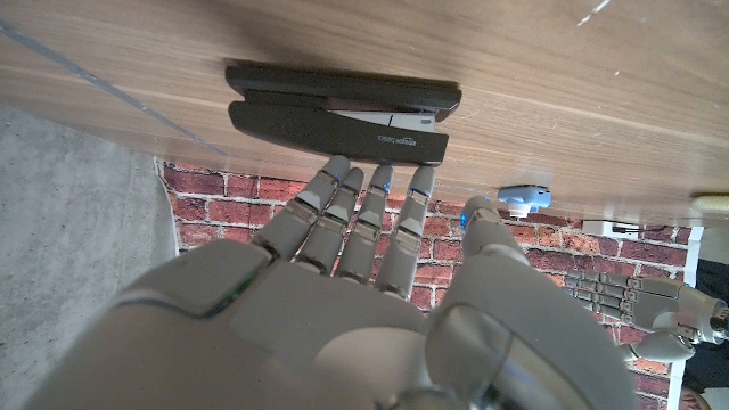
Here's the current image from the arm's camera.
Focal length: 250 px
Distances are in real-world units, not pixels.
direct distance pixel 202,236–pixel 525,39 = 841 mm.
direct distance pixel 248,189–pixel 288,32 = 696 mm.
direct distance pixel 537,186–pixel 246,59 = 462 mm.
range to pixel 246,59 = 168 mm.
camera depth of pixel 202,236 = 738 mm.
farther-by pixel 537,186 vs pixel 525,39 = 317 mm.
